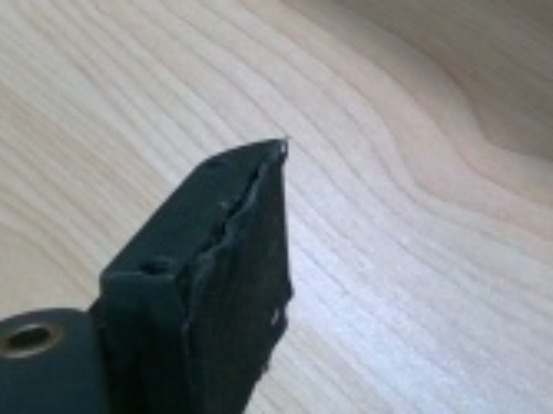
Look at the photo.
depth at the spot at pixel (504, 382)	0.16 meters
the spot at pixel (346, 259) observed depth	0.19 meters
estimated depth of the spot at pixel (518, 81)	0.21 meters
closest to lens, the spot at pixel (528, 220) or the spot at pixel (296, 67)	the spot at pixel (528, 220)
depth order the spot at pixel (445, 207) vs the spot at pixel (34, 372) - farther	the spot at pixel (445, 207)
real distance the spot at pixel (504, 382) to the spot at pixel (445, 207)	0.05 meters
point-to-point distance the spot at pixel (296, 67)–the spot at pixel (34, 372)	0.17 meters
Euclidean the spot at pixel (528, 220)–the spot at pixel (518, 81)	0.05 meters
